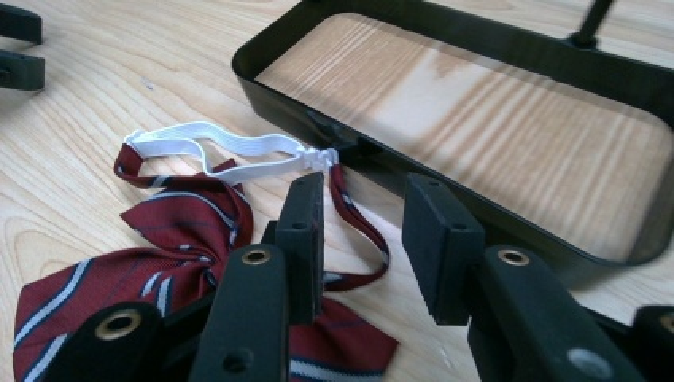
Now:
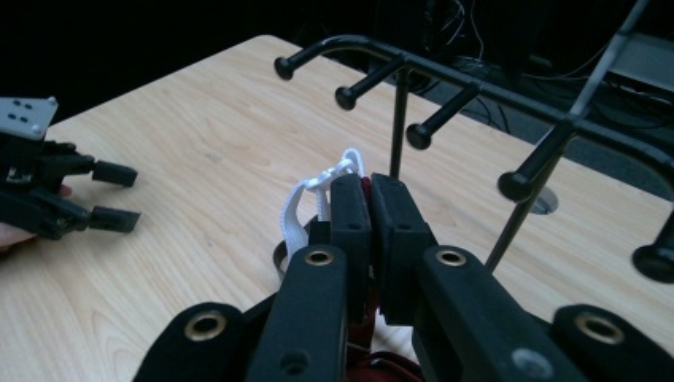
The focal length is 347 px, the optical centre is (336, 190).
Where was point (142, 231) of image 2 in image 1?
[55, 88]
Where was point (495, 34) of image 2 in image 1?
out of view
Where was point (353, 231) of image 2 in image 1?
on the gripper
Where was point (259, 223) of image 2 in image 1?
[219, 52]
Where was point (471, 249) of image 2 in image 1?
[544, 30]
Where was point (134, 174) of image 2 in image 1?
[36, 19]
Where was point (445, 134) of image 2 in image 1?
out of view
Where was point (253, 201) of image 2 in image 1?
[209, 30]
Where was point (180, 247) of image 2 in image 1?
[109, 97]
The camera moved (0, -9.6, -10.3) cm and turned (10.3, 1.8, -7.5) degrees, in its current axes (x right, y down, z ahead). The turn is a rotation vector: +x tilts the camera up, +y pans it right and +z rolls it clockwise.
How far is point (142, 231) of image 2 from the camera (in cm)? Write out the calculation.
Match in image 1: (55, 88)
Lens distortion: small
Without the rotation = (55, 88) rotated by (-10.3, -1.8, 7.5) degrees = (61, 116)
Disparity in y = 116 - 231 = -115 px
Pixels from centre = 116 - 190 = -74 px
Depth = (focal length * move down - pixels from centre * move ahead) / disparity = (347 * (-9.6) - (-74) * (-10.3)) / (-115) = (-3331.2 - 762.2) / (-115) = -4093.4 / (-115) = 35.6 cm
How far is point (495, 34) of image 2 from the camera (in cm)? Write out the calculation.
Match in image 1: out of view, so can't triangulate
Estimated depth: about 158.9 cm
